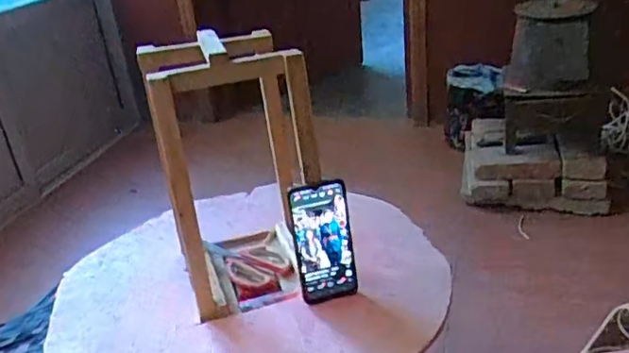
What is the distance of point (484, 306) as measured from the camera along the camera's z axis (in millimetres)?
1437

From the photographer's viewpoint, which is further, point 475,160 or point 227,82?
point 475,160

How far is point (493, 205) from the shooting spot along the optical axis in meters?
1.716

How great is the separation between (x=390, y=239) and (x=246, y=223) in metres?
0.255

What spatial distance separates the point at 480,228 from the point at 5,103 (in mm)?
1498

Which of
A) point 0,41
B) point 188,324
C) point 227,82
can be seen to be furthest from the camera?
point 0,41

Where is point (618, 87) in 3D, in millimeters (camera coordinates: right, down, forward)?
(922, -271, 1805)

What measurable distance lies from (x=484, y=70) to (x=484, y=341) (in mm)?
856

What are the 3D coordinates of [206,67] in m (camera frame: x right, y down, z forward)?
(-0.122, -0.123, 0.672)

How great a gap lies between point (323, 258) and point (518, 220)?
1.079 m

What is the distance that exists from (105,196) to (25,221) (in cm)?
35.2

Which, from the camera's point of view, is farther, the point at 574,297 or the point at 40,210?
the point at 40,210

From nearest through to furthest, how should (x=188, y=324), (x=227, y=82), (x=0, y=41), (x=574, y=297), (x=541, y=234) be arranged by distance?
(x=227, y=82) → (x=188, y=324) → (x=574, y=297) → (x=541, y=234) → (x=0, y=41)

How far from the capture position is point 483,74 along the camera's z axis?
74.11 inches

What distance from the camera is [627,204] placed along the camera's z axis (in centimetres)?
168.4

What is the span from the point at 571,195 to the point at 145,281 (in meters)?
1.245

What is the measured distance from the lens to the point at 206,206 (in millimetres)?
1066

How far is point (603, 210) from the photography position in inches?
65.28

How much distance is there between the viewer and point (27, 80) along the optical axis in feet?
6.117

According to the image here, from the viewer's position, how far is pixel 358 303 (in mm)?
776

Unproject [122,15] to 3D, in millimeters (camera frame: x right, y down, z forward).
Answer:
(-722, -605, 2232)

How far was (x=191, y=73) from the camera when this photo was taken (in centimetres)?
66.2

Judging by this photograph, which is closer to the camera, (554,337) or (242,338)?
(242,338)
